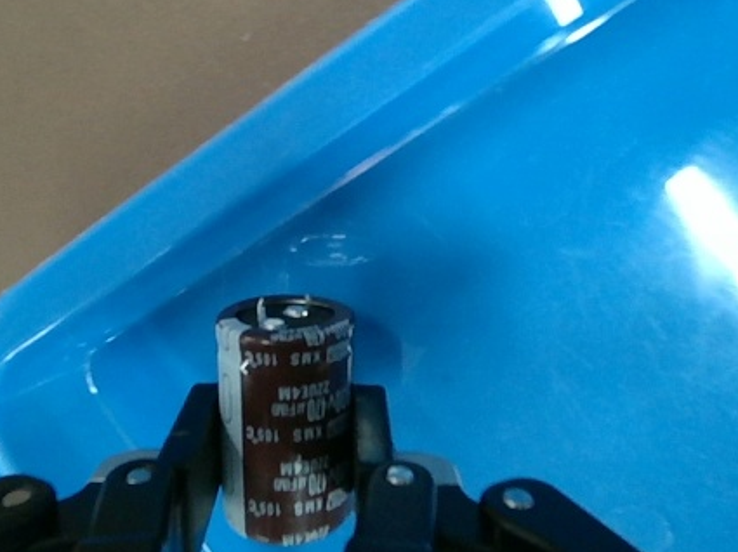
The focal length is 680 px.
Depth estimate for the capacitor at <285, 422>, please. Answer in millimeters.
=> 135
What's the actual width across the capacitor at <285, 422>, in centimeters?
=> 2.7
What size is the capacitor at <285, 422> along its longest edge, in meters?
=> 0.052
